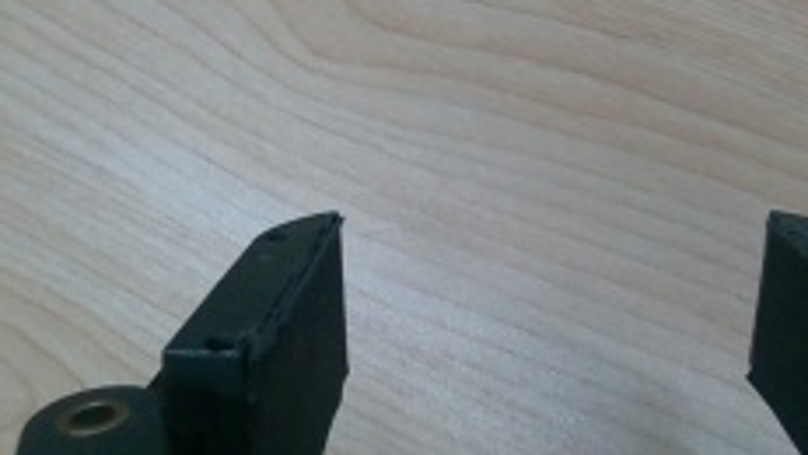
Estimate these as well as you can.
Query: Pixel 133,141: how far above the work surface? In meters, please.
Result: 0.000
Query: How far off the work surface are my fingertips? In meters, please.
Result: 0.037
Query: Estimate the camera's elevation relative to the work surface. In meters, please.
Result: 0.141
